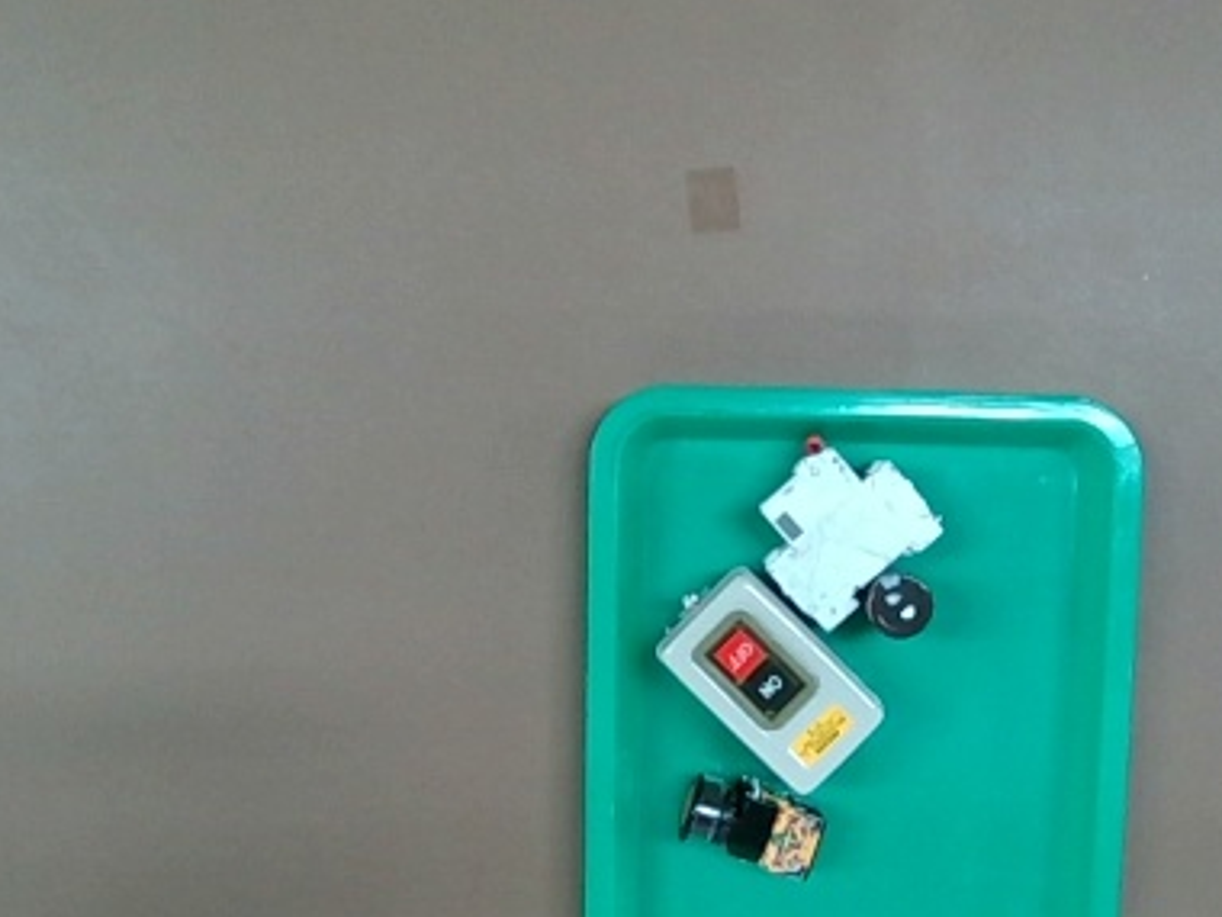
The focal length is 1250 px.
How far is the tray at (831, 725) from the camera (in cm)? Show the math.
Real span ≈ 26.2 cm
Opposite edges: (586, 722), (1126, 730)
Span in pixels = √((1126 - 586)² + (730 - 722)²) = 540 px
Distance from the camera = focal length × real span / span in pixels = 1250 × 26.2 / 540 = 60.6 cm
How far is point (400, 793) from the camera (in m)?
0.623
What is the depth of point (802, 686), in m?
0.571
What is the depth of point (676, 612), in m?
0.613
